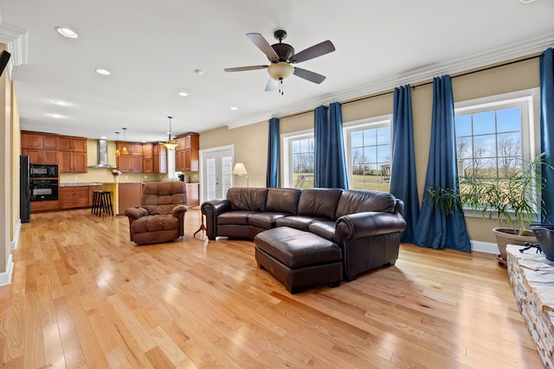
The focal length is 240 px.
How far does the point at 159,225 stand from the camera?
388 cm

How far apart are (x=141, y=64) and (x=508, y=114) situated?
5.02m

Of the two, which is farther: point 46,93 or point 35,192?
point 35,192

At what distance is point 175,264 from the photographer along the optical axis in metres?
2.99

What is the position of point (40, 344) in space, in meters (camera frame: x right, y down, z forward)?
(-1.56, 1.05, 1.56)

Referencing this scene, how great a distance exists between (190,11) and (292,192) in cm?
292

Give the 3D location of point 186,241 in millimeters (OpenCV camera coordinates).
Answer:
(-1543, 975, 4031)

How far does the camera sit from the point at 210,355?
1455 mm

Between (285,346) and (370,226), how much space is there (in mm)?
1487

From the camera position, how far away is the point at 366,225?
2471mm

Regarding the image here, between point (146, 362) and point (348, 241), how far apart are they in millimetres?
1883

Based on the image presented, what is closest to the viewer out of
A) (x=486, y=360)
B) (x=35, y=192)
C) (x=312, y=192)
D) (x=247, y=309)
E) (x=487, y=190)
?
(x=486, y=360)

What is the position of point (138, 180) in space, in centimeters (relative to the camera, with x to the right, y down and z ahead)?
(-581, -18, 995)

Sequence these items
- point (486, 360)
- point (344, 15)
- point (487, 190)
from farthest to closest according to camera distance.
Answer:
point (487, 190) → point (344, 15) → point (486, 360)

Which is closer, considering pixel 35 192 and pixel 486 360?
pixel 486 360

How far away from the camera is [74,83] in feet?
12.7

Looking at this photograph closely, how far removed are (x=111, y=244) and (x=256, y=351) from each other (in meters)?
3.54

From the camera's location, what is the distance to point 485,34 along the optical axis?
2693mm

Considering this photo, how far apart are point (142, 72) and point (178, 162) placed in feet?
17.5

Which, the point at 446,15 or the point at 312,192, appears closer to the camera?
the point at 446,15

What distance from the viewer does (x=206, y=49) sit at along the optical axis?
9.60 feet

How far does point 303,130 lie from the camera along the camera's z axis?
516 centimetres

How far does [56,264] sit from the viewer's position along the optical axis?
2.95 metres
